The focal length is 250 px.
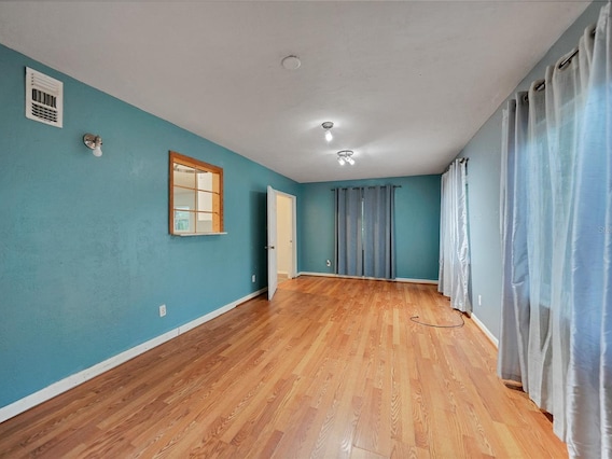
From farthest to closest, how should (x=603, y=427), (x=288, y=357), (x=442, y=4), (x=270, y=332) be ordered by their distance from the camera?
(x=270, y=332) > (x=288, y=357) > (x=442, y=4) > (x=603, y=427)

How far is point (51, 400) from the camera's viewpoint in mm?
1616

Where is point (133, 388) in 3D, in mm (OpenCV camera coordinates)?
(-1319, 1206, 1785)

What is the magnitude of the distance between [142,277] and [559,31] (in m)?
3.53

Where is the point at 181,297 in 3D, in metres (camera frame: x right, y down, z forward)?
(-1.44, 0.79, 2.73)

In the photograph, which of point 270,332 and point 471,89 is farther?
point 270,332

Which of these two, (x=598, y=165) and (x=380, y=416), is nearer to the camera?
(x=598, y=165)

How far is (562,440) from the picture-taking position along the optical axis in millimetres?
1348

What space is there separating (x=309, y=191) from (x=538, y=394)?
207 inches

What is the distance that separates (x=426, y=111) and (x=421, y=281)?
13.3 feet

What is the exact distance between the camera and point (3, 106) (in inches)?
56.1

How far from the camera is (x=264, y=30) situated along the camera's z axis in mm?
1382

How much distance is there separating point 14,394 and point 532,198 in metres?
3.59

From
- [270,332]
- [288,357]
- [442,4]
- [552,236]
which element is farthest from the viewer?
[270,332]

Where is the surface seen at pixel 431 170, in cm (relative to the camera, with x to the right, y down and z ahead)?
(248, -117, 509)

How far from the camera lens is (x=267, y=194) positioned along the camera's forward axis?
426 cm

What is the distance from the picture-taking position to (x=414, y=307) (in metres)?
3.83

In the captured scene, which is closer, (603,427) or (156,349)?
(603,427)

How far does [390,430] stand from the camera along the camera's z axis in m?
1.50

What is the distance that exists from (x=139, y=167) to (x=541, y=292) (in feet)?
10.7

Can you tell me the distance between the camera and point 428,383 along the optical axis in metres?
1.97

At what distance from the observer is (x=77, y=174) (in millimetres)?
1788

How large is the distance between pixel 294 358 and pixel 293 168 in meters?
3.42
